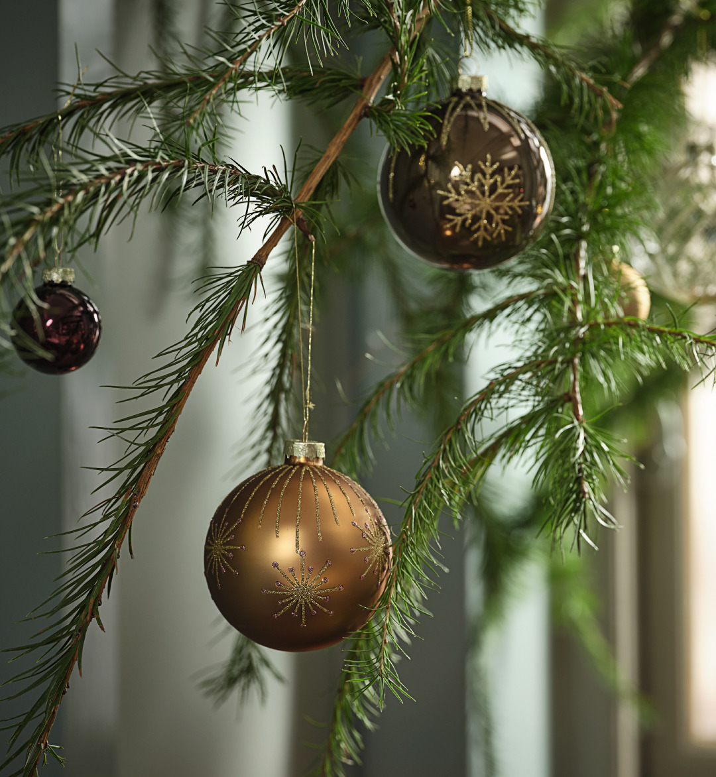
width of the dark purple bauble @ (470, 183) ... 77mm
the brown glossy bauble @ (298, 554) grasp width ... 85mm
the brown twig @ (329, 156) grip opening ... 6mm
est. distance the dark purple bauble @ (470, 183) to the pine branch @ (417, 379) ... 134mm
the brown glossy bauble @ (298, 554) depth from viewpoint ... 488mm
